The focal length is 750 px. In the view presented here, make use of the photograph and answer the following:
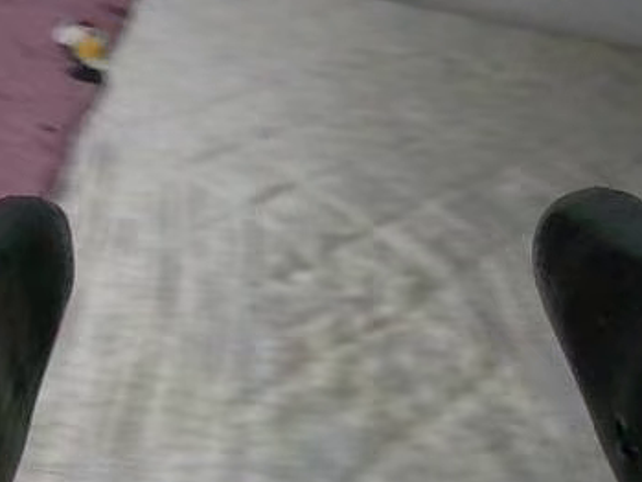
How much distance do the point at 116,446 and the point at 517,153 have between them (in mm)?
698

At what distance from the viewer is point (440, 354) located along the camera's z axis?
2.187 ft

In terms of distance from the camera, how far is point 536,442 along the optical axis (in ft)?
2.009

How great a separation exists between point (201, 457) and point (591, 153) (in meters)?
0.774

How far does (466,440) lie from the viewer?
1.954 feet

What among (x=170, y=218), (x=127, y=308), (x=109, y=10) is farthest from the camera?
(x=109, y=10)

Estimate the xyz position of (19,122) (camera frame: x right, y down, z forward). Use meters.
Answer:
(-0.317, -0.124, 0.752)

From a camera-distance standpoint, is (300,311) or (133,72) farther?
(133,72)

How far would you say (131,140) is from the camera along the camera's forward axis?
81.4cm

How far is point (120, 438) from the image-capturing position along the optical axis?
20.31 inches

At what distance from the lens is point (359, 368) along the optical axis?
628mm

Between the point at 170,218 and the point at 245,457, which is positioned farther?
the point at 170,218

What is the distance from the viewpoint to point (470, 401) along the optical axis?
629 mm

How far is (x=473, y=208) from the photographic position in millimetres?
877

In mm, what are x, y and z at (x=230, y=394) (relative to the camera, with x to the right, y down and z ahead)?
(-69, 117, 571)

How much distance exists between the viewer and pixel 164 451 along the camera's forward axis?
518mm

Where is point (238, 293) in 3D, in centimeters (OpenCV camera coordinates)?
(-7.4, 4.7, 66.3)

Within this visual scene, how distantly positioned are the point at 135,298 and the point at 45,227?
0.550 metres

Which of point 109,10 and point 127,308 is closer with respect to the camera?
point 127,308

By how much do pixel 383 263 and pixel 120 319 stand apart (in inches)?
10.73

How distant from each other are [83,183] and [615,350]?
705 millimetres

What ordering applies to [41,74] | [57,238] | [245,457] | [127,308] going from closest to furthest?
[57,238], [245,457], [127,308], [41,74]

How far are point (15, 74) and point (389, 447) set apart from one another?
1.917 feet
